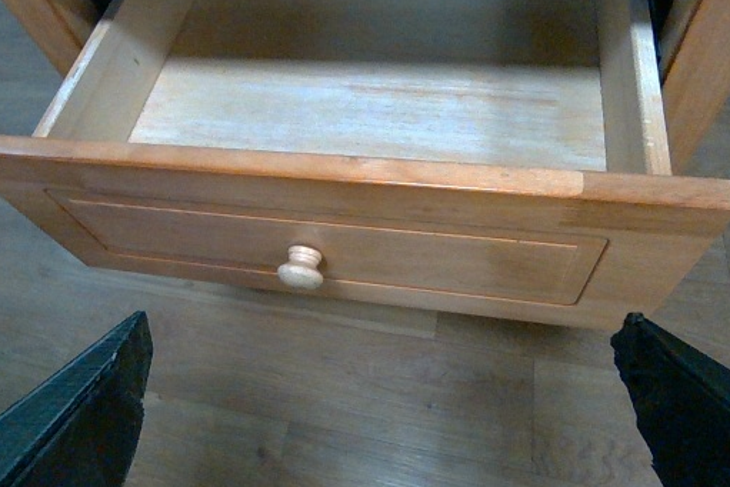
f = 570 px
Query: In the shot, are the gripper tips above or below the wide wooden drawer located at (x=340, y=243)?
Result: In the shot, the gripper tips are below the wide wooden drawer located at (x=340, y=243).
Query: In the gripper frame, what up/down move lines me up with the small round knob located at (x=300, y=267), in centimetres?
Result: For the arm to point straight at the small round knob located at (x=300, y=267), its up/down shift in the tool frame is 11.0 centimeters down.
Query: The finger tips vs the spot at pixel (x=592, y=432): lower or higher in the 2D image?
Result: In the 2D image, the finger tips appear higher than the spot at pixel (x=592, y=432).
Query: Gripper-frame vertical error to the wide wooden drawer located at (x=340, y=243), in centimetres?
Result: For the arm to point straight at the wide wooden drawer located at (x=340, y=243), its up/down shift in the tool frame is 9.7 centimeters down.
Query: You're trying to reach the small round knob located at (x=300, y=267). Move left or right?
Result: In this image, the small round knob located at (x=300, y=267) sits on the gripper's left.
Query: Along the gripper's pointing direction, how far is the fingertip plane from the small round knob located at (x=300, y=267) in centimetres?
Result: Counting only the direction the gripper points, the small round knob located at (x=300, y=267) is ahead of the jaw tips by 16.4 centimeters.
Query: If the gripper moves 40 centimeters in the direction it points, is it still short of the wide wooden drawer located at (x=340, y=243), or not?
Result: Nope
